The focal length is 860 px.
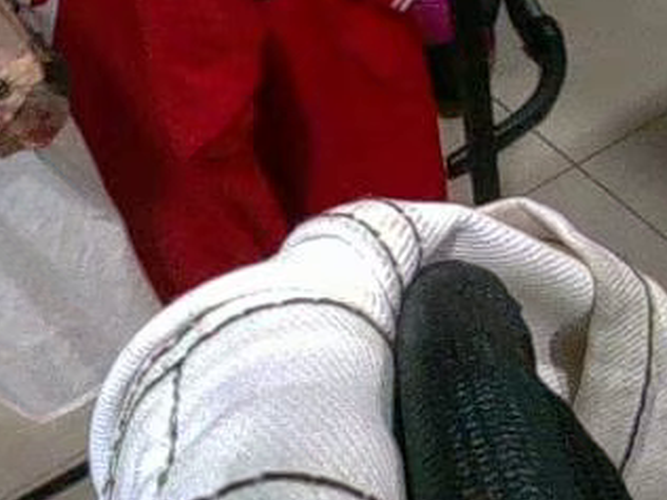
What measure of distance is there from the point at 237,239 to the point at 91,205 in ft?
0.338

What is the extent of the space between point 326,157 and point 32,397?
340 mm

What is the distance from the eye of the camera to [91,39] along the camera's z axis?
47.5 cm

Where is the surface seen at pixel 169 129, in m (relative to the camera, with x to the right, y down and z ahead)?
(-0.094, -0.070, 0.498)

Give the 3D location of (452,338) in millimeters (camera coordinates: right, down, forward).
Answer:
(11, 8, 75)

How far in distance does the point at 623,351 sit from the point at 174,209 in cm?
49.9

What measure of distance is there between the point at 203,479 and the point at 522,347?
0.105 ft

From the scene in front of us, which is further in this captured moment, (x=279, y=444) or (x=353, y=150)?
(x=353, y=150)

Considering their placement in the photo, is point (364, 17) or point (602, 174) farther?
point (602, 174)

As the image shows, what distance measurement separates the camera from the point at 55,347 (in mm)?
683

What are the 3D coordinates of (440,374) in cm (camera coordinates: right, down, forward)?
(0.9, 1.0, 7.1)

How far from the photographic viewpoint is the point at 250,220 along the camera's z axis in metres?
0.602

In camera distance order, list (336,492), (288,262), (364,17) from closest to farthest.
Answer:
(336,492)
(288,262)
(364,17)

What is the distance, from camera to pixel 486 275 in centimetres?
9.1

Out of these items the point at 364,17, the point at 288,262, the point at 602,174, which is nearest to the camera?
the point at 288,262

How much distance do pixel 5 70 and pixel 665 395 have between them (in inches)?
15.31

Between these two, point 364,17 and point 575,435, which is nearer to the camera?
point 575,435

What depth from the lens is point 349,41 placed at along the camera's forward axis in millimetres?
541

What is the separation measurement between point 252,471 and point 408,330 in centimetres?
2.5

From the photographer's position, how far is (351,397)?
0.223ft

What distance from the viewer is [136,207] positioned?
59.3cm

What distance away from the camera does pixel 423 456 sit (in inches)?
2.59

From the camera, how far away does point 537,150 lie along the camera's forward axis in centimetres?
112.9
